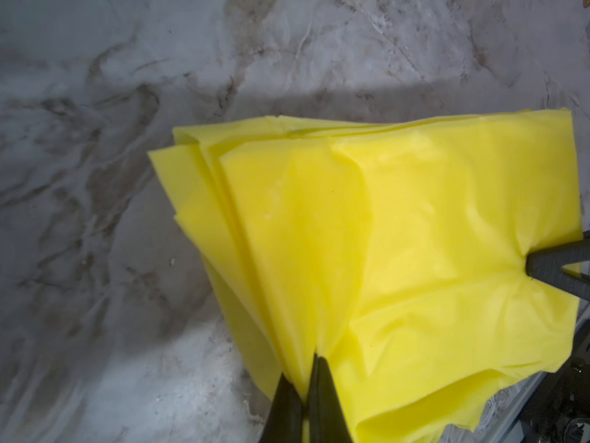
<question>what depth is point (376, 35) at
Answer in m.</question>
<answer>~0.186m</answer>
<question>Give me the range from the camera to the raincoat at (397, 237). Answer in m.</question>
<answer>~0.133m</answer>
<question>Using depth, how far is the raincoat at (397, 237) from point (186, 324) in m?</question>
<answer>~0.121m</answer>
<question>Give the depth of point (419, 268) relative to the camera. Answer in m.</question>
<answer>~0.139m</answer>
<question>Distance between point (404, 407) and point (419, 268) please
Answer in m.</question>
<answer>~0.081m</answer>
